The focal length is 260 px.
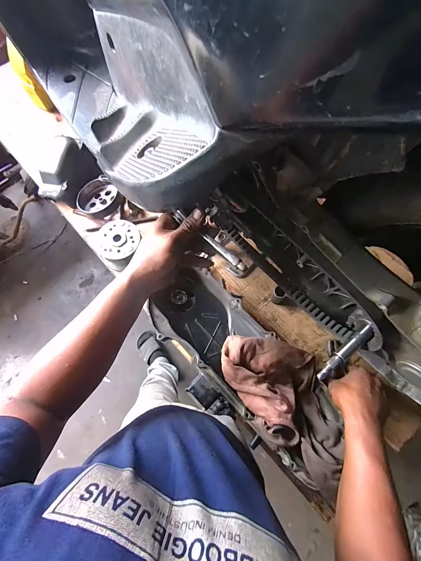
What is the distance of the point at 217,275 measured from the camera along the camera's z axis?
650mm

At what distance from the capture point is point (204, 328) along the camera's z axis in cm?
54.7

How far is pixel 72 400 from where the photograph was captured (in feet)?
1.126

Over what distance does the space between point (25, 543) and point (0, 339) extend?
5.021ft

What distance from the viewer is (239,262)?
32.8 centimetres

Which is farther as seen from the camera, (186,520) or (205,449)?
(205,449)

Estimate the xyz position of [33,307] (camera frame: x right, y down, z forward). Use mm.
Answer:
(-952, 147, 1389)

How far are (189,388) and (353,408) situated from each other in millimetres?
277

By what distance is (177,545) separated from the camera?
196mm

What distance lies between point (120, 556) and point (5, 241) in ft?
5.663

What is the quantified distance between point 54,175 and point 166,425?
66.7cm

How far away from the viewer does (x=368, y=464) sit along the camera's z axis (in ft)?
1.188

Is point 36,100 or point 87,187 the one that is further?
point 36,100

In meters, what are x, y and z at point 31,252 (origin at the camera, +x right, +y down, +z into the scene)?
(-0.977, -0.152, 1.409)

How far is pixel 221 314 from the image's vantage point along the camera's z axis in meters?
0.564

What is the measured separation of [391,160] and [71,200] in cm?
72.4

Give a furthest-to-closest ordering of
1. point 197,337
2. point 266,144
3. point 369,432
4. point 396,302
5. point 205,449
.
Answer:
point 197,337 > point 369,432 > point 205,449 > point 396,302 > point 266,144

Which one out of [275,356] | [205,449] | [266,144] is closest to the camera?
[266,144]

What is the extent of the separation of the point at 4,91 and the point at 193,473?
4.022ft

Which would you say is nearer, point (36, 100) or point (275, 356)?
point (275, 356)

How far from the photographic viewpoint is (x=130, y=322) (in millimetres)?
367

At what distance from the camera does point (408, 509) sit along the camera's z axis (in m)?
0.856

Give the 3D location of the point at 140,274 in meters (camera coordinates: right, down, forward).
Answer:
(-0.089, -0.007, 0.332)
